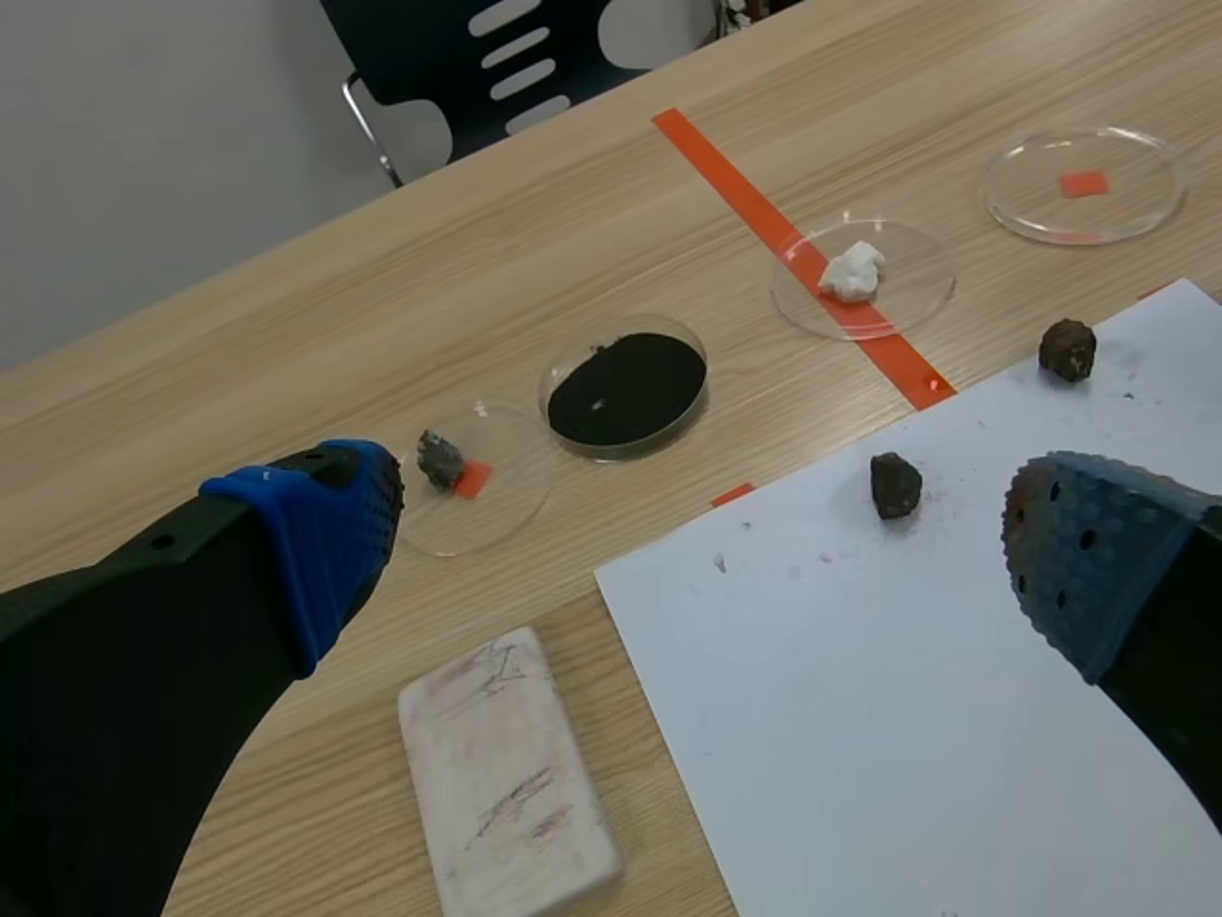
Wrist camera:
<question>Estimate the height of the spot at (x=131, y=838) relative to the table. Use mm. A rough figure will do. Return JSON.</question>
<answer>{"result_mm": 221}</answer>
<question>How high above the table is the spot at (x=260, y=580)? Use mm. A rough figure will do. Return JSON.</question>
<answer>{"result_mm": 218}</answer>
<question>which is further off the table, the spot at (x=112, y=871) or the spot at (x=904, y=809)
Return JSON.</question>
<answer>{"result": "spot at (x=112, y=871)"}</answer>
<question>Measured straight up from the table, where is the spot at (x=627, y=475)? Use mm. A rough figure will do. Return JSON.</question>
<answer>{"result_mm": 0}</answer>
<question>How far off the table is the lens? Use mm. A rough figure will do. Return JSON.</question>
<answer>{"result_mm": 283}</answer>
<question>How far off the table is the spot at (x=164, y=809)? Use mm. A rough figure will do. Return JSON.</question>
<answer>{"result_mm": 218}</answer>
